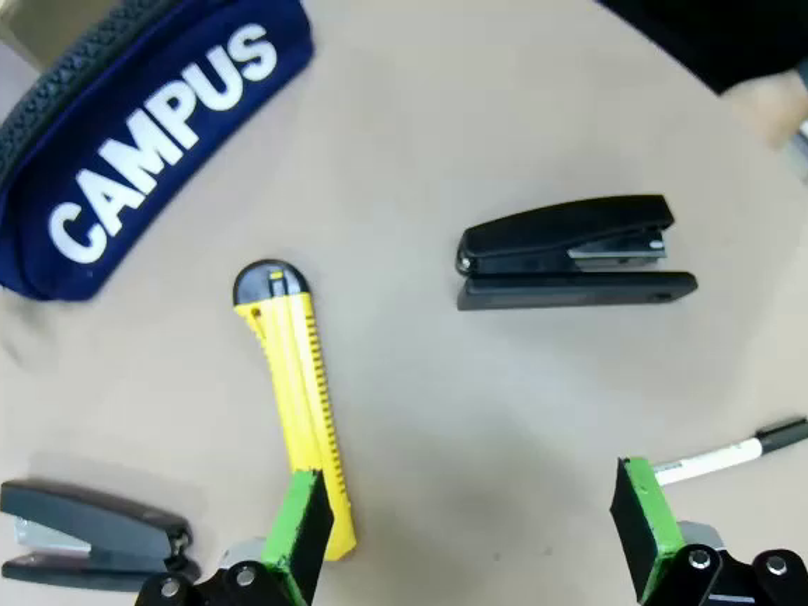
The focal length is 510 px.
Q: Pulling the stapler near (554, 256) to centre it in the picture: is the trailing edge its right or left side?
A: right
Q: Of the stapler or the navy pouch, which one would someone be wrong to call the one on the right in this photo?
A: the navy pouch
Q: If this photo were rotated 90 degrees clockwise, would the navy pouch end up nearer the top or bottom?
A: top
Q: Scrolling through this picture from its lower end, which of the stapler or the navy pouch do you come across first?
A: the stapler
